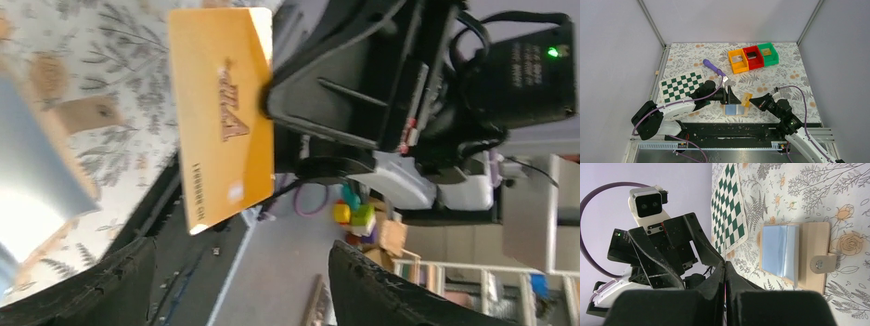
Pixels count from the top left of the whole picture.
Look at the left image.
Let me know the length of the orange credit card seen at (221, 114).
8.3 cm or so.

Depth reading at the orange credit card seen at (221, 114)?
It's 15.8 cm away.

